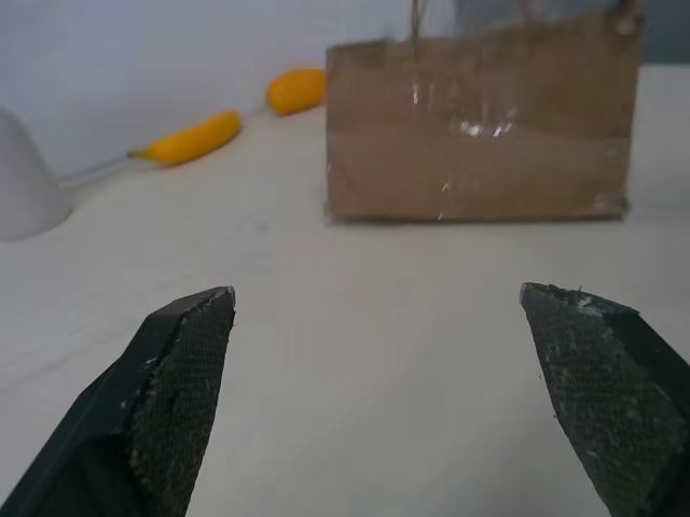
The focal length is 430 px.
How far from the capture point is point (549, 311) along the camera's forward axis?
0.299 feet

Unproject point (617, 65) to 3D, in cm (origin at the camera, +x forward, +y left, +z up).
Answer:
(25.5, -16.3, 12.0)

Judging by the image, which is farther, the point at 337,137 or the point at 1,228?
the point at 1,228

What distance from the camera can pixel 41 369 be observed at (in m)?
0.261

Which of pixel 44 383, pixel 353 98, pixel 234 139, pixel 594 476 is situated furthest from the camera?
pixel 234 139

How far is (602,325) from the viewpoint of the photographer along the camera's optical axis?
73 mm

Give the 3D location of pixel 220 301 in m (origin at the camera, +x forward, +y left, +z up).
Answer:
(0.095, 0.028, -0.008)

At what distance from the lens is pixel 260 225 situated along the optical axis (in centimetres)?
36.7

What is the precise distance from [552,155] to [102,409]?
0.963 feet

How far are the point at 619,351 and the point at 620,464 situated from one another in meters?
0.018

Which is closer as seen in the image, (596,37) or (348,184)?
(596,37)

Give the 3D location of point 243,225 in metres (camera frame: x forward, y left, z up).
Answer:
(0.372, 0.090, 0.032)

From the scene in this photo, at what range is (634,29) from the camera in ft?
0.809

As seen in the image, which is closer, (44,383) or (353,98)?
(44,383)

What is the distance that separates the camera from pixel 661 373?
62 mm

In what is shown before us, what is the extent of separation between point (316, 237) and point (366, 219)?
4.3 centimetres

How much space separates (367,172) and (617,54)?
0.563ft

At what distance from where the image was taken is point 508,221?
308 mm

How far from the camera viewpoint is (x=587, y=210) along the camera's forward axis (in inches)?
10.97

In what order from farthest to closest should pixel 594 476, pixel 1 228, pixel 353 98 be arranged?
1. pixel 1 228
2. pixel 353 98
3. pixel 594 476

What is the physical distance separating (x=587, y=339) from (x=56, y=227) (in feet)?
1.689

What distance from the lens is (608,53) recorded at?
255mm

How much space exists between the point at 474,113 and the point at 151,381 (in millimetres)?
282
